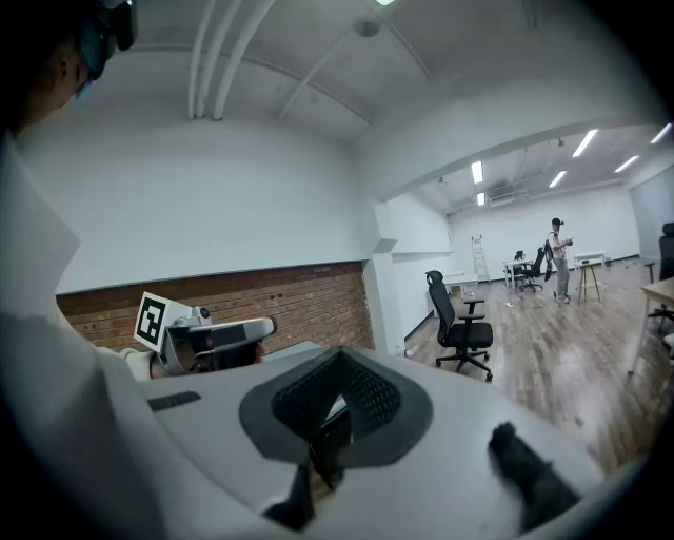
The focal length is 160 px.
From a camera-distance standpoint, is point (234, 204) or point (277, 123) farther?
point (277, 123)

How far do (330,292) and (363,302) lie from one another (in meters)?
0.535

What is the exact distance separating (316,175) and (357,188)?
2.147ft

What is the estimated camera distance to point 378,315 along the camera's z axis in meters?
1.906

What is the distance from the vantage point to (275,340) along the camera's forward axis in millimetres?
1214

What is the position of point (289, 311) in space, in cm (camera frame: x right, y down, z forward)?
(-44.5, 38.1, 133.3)

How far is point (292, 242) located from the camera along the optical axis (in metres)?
1.290

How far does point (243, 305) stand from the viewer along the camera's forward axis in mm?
1105

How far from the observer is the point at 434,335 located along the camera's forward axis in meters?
2.464

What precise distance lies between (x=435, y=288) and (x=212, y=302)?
2.068 metres

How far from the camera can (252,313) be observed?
3.729 ft

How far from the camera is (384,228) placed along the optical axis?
1859mm

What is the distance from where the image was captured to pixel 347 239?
172.0cm

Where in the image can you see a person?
(558, 254)

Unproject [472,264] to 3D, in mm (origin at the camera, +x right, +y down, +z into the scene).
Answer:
(5516, -161, 5534)

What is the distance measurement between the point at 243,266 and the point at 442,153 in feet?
6.762

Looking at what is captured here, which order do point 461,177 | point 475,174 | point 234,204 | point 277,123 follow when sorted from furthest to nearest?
point 461,177, point 475,174, point 277,123, point 234,204

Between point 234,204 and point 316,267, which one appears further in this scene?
point 316,267
